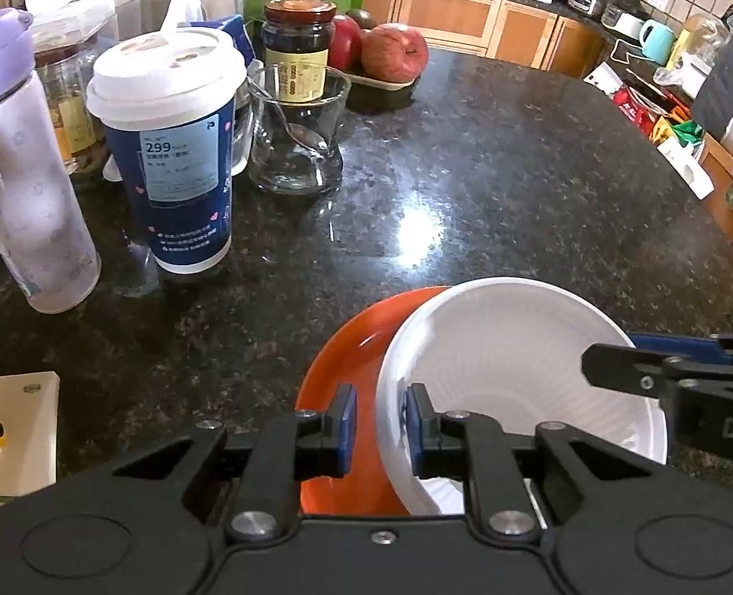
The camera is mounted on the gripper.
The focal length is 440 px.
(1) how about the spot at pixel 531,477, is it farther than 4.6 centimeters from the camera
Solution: yes
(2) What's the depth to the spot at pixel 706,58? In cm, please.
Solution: About 120.5 centimeters.
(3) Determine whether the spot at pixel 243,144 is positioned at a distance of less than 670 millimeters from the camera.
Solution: yes
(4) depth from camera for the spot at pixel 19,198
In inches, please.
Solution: The depth is 6.8 inches.
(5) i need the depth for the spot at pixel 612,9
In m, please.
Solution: 1.747 meters from the camera.
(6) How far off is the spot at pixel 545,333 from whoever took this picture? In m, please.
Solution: About 0.188 meters from the camera.
